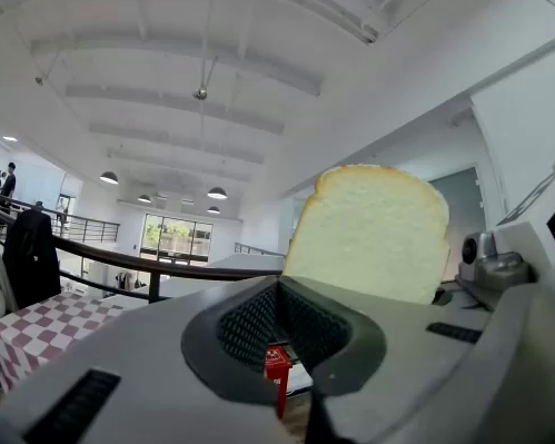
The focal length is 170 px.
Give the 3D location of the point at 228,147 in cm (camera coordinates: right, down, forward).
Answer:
(-128.8, -192.1, 398.7)

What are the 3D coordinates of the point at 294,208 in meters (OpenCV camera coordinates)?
(0.386, -0.305, 3.850)

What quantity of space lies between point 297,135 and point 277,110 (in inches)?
26.10

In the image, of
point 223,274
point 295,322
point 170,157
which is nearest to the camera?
point 295,322

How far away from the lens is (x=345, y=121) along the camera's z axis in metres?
1.72

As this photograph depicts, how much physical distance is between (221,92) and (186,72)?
72.0cm

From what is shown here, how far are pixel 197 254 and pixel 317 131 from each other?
5870 millimetres

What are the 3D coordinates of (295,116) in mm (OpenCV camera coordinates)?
(353, -2050, 2855)

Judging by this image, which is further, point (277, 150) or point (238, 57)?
point (277, 150)

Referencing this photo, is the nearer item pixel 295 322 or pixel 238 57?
pixel 295 322

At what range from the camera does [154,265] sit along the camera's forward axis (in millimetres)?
854

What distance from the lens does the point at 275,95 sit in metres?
2.42

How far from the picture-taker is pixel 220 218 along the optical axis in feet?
20.89

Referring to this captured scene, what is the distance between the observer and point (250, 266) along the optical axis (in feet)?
8.10

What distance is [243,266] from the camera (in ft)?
7.92

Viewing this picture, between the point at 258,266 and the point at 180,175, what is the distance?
14.992ft

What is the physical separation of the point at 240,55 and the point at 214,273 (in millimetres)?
2624

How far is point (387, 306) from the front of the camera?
0.215 ft

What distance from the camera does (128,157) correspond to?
13.044ft

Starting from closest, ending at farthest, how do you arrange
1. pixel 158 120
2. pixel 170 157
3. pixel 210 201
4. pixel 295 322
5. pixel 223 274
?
pixel 295 322
pixel 223 274
pixel 158 120
pixel 170 157
pixel 210 201

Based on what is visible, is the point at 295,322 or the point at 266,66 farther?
the point at 266,66

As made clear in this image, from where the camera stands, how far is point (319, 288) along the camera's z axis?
96 millimetres

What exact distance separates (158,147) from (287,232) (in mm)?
4221
